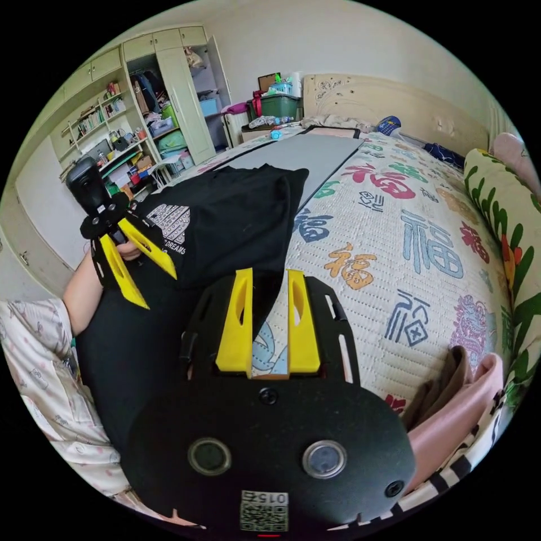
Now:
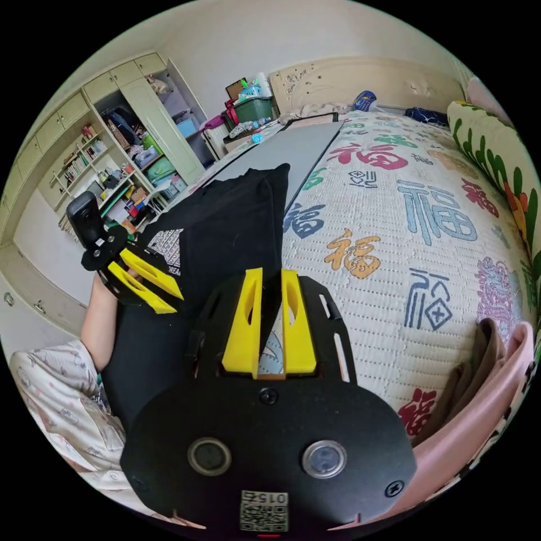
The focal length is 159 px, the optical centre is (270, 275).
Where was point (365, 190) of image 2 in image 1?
[371, 211]
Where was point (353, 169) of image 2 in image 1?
[364, 190]
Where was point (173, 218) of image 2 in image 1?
[178, 194]
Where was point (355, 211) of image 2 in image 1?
[359, 229]
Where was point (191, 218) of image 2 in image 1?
[199, 198]
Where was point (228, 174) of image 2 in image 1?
[242, 163]
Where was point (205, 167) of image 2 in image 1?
[217, 151]
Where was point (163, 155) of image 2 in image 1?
[178, 129]
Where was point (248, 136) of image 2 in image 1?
[267, 131]
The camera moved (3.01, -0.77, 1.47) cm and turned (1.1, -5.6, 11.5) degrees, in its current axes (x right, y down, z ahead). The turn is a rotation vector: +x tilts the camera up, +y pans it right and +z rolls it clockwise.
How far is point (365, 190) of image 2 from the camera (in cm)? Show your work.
Match in image 1: (371, 211)
Lens distortion: too large to triangulate
Depth by eye ≈ 30.4 cm
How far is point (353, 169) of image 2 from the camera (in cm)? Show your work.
Match in image 1: (364, 190)
Lens distortion: too large to triangulate
Depth by eye ≈ 36.3 cm
